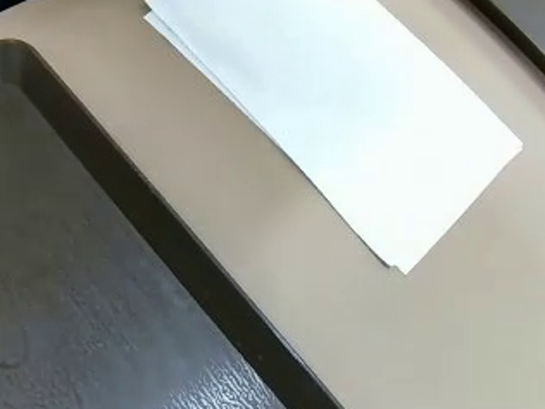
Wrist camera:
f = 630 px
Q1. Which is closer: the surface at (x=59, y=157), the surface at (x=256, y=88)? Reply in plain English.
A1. The surface at (x=59, y=157) is closer.

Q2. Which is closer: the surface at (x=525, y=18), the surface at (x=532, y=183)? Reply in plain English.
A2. The surface at (x=532, y=183) is closer.

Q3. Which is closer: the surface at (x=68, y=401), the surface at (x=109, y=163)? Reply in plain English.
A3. The surface at (x=68, y=401) is closer.

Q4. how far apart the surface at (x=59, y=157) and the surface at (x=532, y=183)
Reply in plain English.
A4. About 409 millimetres, straight-line.

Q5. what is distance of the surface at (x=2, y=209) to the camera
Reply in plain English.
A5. About 379 millimetres from the camera.

